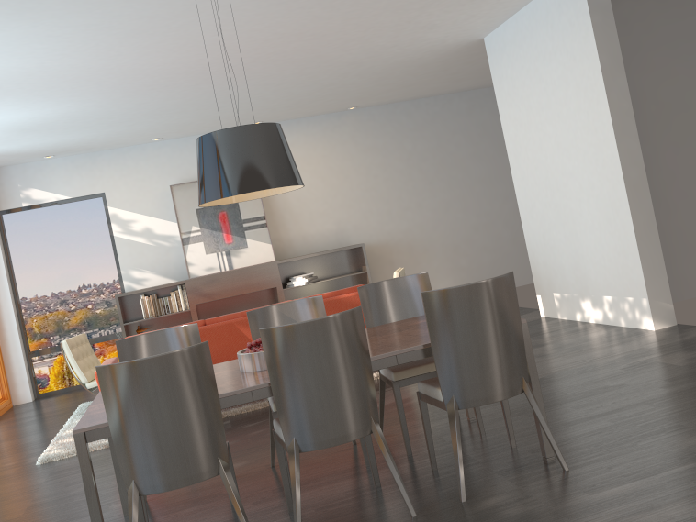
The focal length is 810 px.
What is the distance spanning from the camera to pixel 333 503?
13.5 ft

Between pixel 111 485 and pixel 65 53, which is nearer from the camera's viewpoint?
pixel 111 485

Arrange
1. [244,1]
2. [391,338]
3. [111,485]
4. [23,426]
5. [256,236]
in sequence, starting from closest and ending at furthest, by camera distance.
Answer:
1. [391,338]
2. [111,485]
3. [244,1]
4. [23,426]
5. [256,236]

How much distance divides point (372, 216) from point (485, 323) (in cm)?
847

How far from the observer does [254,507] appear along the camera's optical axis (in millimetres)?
4335

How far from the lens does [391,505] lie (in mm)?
3901

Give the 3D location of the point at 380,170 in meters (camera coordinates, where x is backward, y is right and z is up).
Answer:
(-12.19, 0.49, 1.37)

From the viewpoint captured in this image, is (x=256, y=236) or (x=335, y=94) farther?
(x=256, y=236)

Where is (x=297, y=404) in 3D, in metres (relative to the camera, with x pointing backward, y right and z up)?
(-3.64, -0.22, -0.63)

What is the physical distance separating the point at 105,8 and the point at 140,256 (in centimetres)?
627

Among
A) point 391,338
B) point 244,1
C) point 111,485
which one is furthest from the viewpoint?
point 244,1

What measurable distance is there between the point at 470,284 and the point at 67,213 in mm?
8885

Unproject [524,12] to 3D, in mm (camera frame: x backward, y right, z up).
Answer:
(-7785, 1725, 2430)

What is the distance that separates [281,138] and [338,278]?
23.5ft

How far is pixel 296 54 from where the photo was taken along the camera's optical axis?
795 cm

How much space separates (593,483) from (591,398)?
1504mm

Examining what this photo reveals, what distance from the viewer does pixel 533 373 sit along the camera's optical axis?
4.01 meters

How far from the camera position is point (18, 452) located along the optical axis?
747 centimetres

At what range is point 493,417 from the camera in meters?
5.08

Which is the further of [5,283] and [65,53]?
[5,283]

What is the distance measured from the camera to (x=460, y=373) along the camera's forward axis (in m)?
3.80

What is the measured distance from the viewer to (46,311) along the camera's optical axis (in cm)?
1133

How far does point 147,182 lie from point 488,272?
5.22 metres
